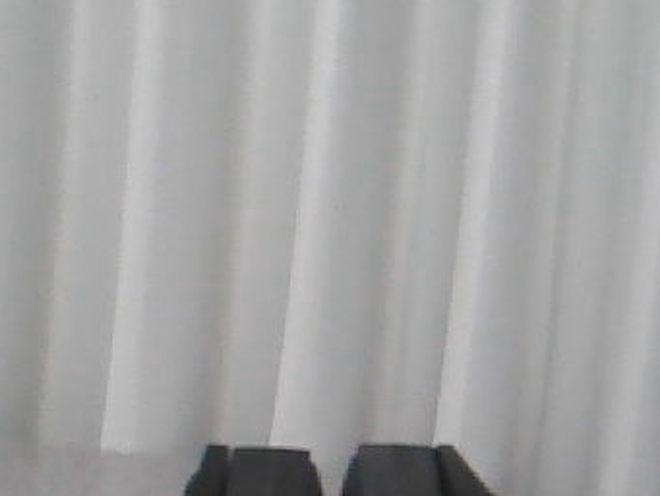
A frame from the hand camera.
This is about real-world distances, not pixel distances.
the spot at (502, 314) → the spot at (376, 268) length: 0.108 m
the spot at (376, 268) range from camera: 0.776 m
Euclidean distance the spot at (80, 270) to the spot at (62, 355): 0.077 m
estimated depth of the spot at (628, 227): 0.738 m
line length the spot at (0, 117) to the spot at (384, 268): 0.331 m
